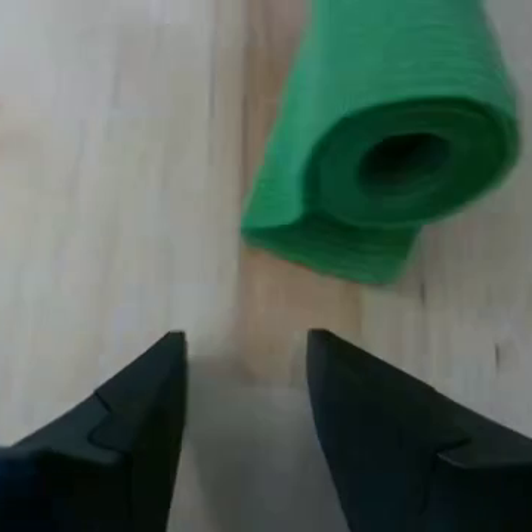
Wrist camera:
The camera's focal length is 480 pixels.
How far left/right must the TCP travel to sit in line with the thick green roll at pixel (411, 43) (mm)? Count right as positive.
26
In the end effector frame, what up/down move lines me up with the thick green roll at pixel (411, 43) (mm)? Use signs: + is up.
64
